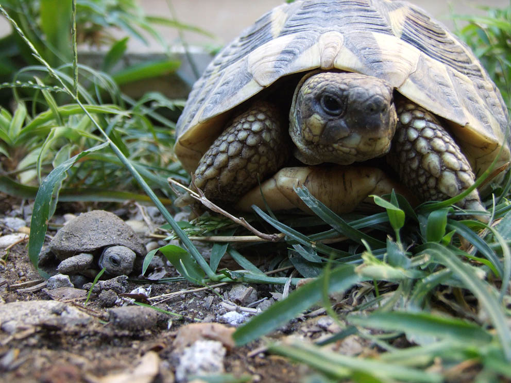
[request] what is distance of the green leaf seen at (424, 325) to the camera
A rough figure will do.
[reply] The camera is 16 cm from the green leaf seen at (424, 325).
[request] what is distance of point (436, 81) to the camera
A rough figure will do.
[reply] The camera is 24 cm from point (436, 81).
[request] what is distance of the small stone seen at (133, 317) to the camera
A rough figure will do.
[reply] The camera is 19 cm from the small stone seen at (133, 317).
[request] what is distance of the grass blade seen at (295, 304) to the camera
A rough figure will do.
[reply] The camera is 18 cm from the grass blade seen at (295, 304).
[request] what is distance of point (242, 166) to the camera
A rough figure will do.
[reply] The camera is 26 cm from point (242, 166).
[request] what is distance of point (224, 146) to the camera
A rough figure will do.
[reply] The camera is 26 cm from point (224, 146).
